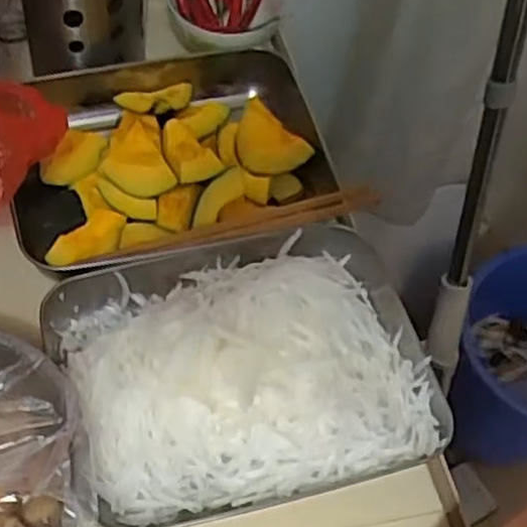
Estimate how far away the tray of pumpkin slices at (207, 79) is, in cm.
60.2
